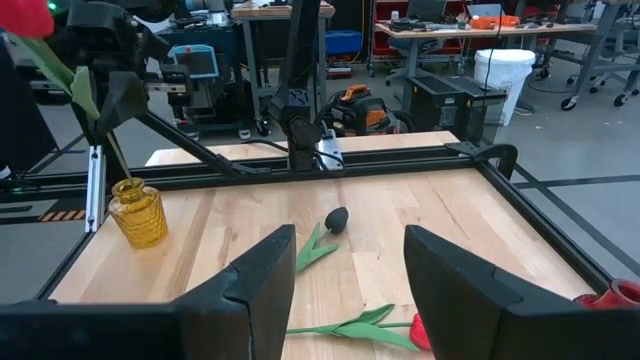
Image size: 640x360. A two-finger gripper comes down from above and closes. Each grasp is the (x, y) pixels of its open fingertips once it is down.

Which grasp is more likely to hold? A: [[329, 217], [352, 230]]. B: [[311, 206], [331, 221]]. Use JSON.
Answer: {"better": "A", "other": "finger_hits_object"}

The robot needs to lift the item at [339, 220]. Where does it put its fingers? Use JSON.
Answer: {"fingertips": [[316, 234], [353, 213]]}

